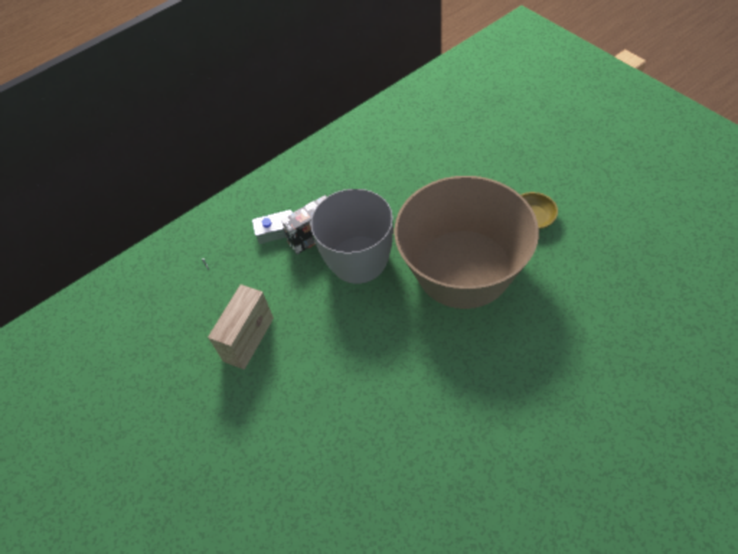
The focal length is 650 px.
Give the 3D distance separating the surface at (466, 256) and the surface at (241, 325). 40.7 centimeters.
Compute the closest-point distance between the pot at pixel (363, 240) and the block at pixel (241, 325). 11.7 centimeters.
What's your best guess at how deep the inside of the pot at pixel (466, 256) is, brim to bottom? 10.7 centimeters.
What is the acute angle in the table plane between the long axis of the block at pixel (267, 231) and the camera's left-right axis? 14 degrees.
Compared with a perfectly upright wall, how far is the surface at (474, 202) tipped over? 16 degrees.
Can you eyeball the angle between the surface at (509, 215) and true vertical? 16 degrees.
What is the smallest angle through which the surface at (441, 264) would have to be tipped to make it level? 0 degrees.
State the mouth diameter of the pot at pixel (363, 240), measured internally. 13.2 centimeters.
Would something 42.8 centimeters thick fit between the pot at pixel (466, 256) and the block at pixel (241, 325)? No.
